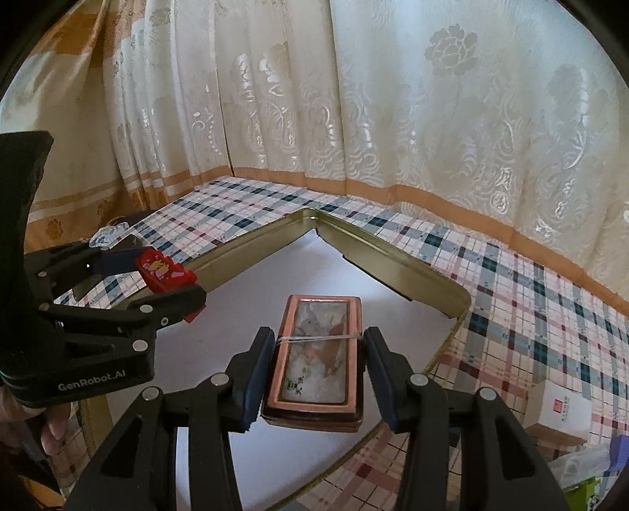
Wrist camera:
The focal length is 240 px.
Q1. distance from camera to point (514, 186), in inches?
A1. 8.9

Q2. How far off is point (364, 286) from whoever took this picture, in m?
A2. 0.233

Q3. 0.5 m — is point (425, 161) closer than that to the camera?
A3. Yes

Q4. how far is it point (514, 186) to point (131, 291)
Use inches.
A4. 20.7

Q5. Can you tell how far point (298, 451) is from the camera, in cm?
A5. 12.4

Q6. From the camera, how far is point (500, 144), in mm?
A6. 205

